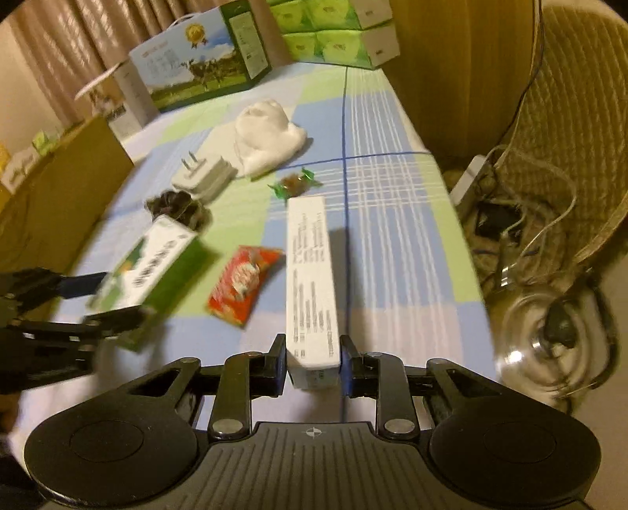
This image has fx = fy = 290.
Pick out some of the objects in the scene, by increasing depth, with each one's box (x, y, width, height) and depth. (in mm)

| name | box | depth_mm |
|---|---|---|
| red snack packet | [208, 246, 75, 81] | 214 |
| green wrapped candy | [269, 168, 53, 33] | 274 |
| white power adapter | [172, 150, 65, 54] | 300 |
| crumpled white tissue | [235, 100, 72, 78] | 306 |
| green tissue pack | [283, 23, 117, 46] | 404 |
| white power strip | [449, 155, 38, 65] | 549 |

